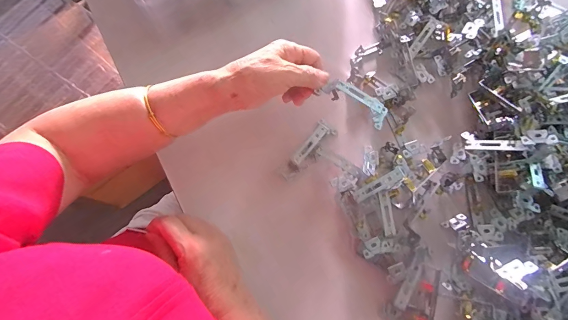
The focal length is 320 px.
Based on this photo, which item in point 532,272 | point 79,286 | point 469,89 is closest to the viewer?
point 79,286

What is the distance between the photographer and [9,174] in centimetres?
28.3

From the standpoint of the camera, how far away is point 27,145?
0.326m

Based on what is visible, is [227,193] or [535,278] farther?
[227,193]

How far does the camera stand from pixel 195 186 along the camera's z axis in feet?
1.488

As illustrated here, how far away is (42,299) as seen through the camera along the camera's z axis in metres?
0.216

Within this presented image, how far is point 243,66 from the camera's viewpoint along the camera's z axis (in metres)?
0.355

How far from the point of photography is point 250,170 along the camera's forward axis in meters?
0.464

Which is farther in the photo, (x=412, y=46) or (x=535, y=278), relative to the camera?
(x=412, y=46)

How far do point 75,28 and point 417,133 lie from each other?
877 millimetres

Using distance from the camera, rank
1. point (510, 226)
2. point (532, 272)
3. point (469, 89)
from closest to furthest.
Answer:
point (532, 272) → point (510, 226) → point (469, 89)

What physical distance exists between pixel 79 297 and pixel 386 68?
46.8 centimetres

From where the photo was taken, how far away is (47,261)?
23.9 cm

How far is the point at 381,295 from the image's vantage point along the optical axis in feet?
1.284

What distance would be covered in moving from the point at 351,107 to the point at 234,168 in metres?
0.189

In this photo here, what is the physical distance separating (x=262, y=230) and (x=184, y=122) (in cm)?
18.3

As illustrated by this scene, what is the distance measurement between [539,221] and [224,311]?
1.300 ft

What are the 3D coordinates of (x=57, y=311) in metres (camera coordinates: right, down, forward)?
(-0.151, 0.101, 0.214)

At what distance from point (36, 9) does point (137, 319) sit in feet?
3.033

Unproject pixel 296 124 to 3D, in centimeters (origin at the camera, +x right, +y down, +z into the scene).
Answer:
(1.8, -5.2, 46.5)

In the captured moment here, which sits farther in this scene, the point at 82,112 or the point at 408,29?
the point at 408,29

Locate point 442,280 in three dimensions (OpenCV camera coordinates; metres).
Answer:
(0.191, 0.146, 0.389)

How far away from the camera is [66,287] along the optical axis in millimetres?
230
